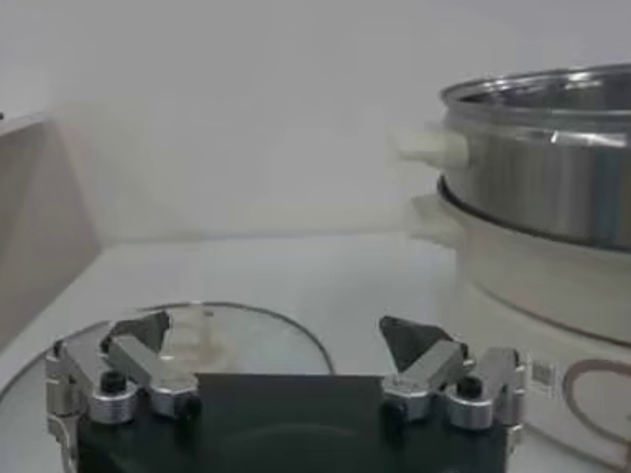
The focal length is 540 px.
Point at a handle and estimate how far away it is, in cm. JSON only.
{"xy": [434, 145], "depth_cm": 37.3}
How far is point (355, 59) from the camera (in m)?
0.694
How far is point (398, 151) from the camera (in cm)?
37.8
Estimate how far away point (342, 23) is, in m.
0.684
